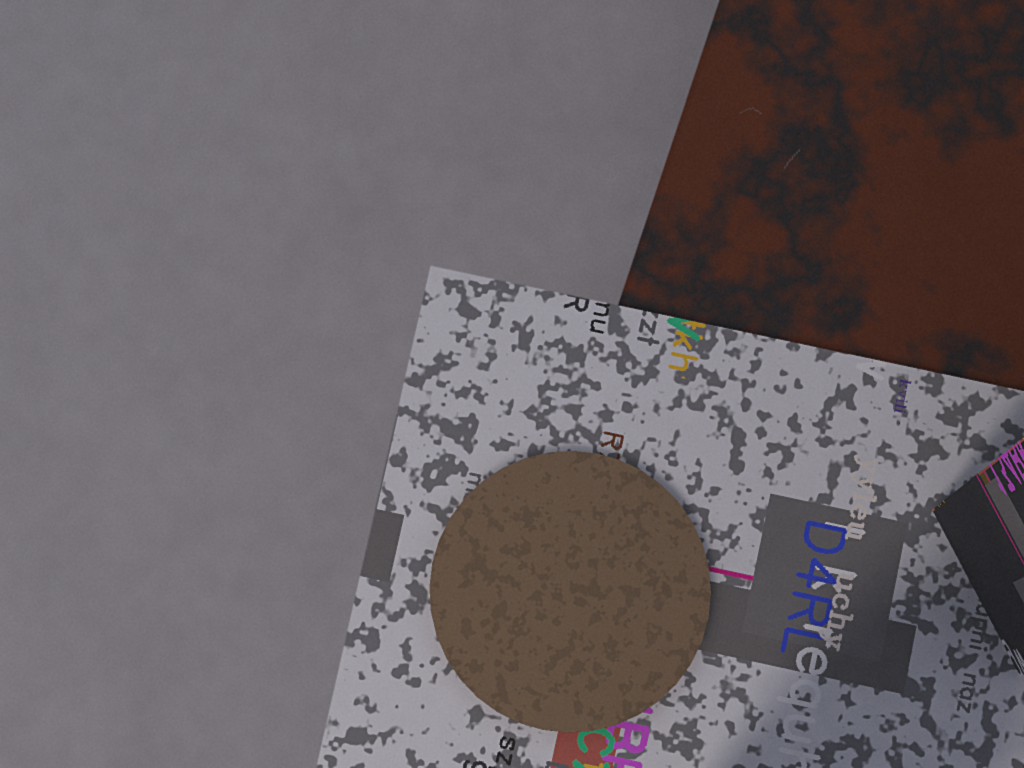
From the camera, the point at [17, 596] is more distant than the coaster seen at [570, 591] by 70.2 cm.
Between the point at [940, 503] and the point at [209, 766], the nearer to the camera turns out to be the point at [940, 503].
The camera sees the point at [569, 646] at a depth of 81.9 cm.
